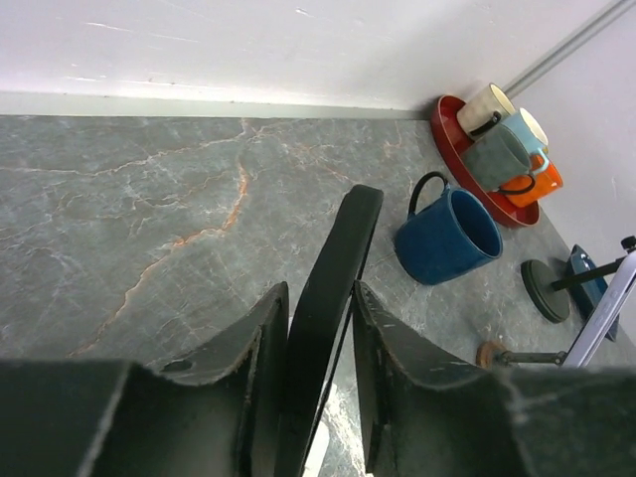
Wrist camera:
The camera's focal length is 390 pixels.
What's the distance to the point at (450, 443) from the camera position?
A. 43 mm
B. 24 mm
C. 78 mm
A
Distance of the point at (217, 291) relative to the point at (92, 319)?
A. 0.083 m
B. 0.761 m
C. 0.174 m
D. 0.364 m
A
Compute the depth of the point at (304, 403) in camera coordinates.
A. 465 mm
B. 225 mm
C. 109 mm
C
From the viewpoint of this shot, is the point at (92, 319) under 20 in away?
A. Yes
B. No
A
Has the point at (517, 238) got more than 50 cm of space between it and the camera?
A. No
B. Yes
B
